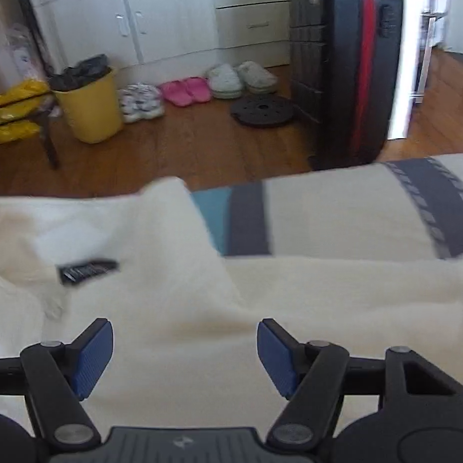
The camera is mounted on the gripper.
The estimated width of the yellow bin is 7.5 inches.
A straight line from the black suitcase at [346, 14] to the yellow bin at [90, 108] would be 33.1 inches long.
The black suitcase has a depth from the camera of 25.1 inches.
